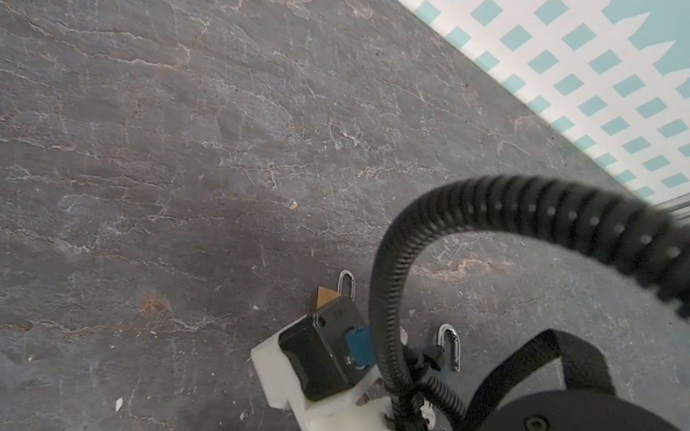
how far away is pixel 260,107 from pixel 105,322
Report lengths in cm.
It comes to 21.1 cm.
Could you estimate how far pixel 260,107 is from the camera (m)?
About 0.381 m from the camera.
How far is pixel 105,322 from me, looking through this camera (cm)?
24.6 cm from the camera.
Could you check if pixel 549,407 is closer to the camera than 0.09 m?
no
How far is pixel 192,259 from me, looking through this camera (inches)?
11.6 in, roughly.
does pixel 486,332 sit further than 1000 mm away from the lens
no
